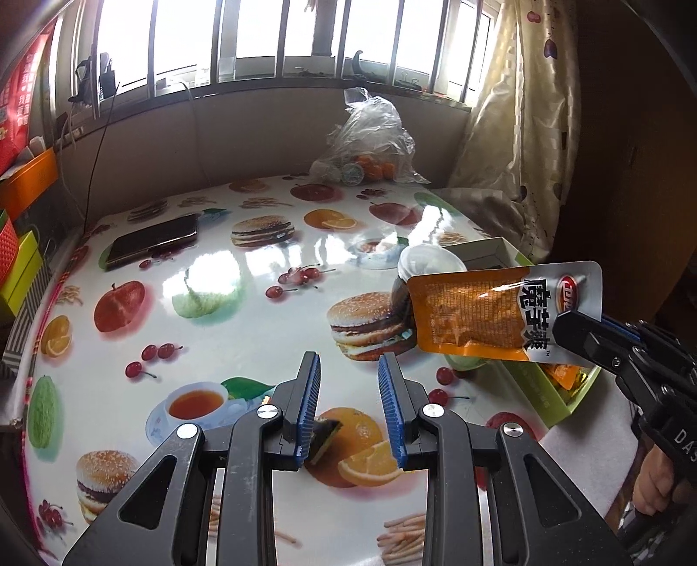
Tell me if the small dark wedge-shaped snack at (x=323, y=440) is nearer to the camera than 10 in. Yes.
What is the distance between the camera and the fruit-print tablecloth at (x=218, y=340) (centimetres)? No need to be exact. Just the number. 23
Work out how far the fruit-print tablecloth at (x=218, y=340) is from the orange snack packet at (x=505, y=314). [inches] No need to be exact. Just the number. 9
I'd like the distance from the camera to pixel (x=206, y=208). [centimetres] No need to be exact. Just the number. 41
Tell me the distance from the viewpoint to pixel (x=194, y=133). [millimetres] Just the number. 417
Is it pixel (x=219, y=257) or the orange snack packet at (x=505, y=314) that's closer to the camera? orange snack packet at (x=505, y=314)
